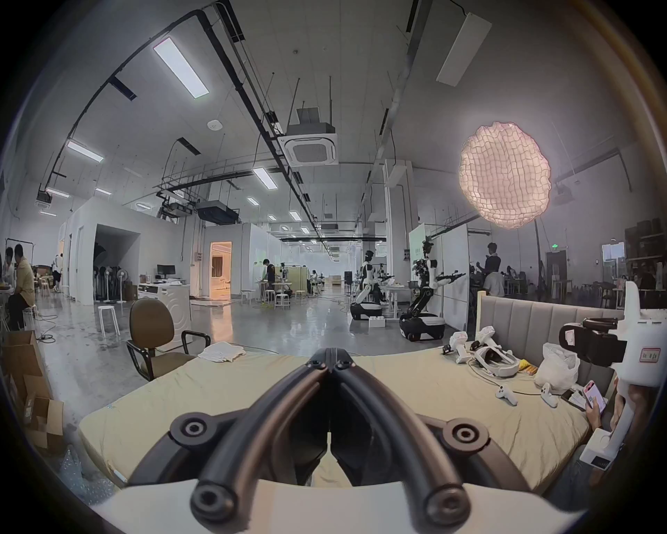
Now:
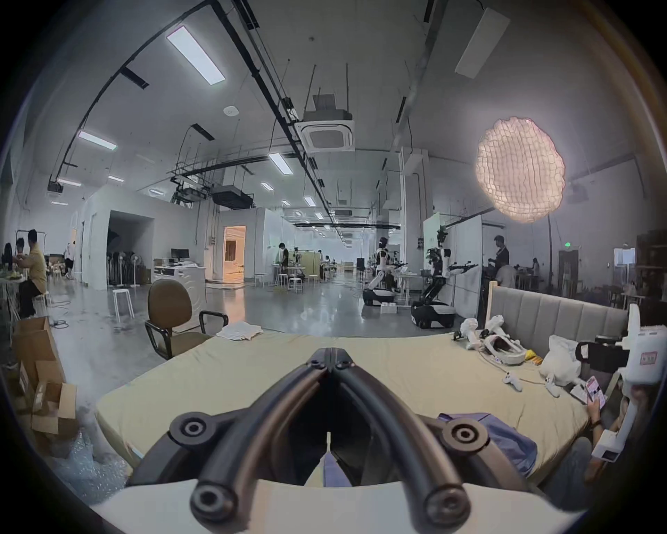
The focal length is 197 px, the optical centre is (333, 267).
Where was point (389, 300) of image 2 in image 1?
[377, 313]
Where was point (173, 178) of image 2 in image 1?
[159, 193]
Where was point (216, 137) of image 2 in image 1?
[202, 151]
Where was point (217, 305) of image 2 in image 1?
[205, 322]
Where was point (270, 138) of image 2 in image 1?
[255, 153]
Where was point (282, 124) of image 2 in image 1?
[266, 138]
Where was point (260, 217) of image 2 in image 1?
[246, 232]
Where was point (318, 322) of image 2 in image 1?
[307, 338]
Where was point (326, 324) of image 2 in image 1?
[315, 341]
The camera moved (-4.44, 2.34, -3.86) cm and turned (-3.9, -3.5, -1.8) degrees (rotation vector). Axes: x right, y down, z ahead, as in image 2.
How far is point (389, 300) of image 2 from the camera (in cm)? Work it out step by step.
Match in image 1: (377, 313)
Lens distortion: small
With the camera's turn undone = (377, 313) rotated by (3.9, 3.5, 1.8) degrees = (388, 301)
Parallax in x = 388 - 389 = -1 px, too small to triangulate
Depth ~ 415.6 cm
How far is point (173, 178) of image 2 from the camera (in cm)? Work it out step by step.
Match in image 1: (159, 193)
Lens distortion: too large to triangulate
Depth ~ 475.3 cm
